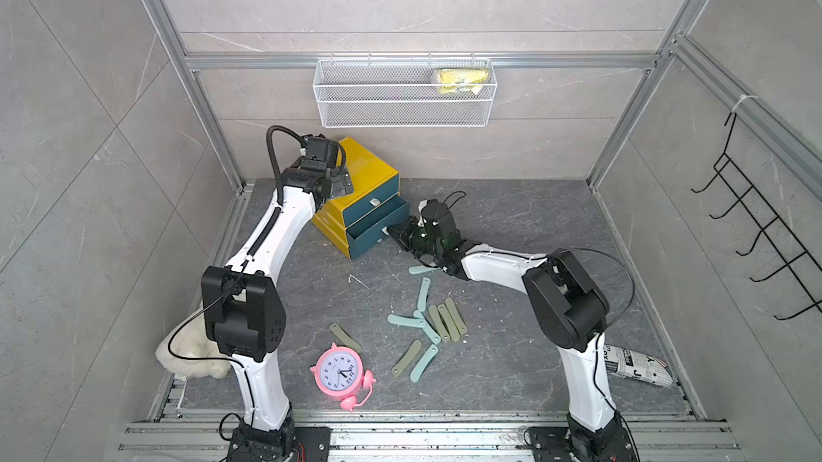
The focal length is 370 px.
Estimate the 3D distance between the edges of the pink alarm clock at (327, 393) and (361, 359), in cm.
9.9
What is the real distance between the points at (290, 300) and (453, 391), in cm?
45.7
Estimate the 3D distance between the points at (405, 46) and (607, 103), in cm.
59.3
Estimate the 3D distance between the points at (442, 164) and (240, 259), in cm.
82.1
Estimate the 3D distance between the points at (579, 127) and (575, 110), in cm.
7.3
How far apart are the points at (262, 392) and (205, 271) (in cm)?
22.3
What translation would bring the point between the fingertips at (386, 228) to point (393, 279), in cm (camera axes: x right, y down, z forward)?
1.8, 13.9, 3.7
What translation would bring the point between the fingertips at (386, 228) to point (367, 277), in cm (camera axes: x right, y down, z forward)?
-5.2, 13.4, 3.8
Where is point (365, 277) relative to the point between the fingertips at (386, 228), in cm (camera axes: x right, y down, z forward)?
-5.9, 13.3, 3.8
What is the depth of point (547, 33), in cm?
89.8
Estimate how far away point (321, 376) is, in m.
0.819
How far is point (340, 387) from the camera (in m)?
0.804
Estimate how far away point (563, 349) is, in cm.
56.5
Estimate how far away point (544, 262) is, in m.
0.591
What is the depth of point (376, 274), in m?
1.012
